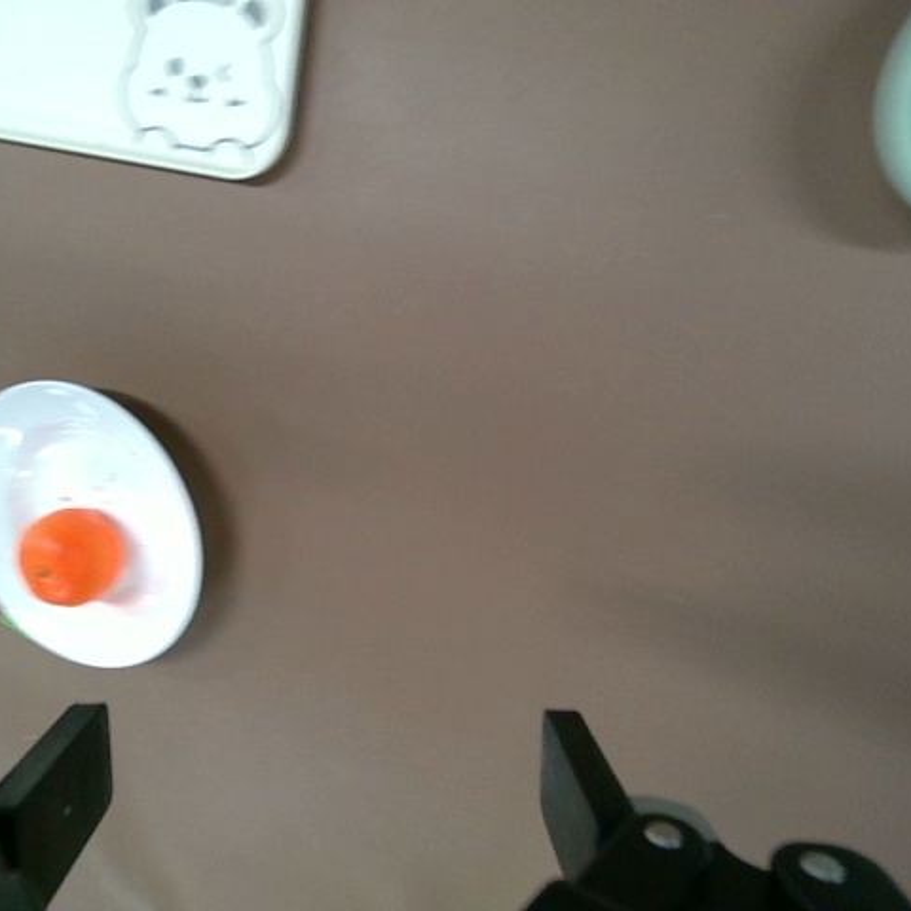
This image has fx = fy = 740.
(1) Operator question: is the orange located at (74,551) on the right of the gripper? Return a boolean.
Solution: False
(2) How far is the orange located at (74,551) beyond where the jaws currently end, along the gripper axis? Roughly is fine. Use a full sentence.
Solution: The forward distance from the fingertips along the tool axis to the orange located at (74,551) is 35 cm.
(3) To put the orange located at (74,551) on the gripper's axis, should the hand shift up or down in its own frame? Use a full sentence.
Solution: For pointing at the orange located at (74,551), the required vertical shift in the end effector's frame is down.
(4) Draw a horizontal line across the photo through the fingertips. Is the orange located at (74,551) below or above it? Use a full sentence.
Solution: In the photo, the orange located at (74,551) is above the fingertips.
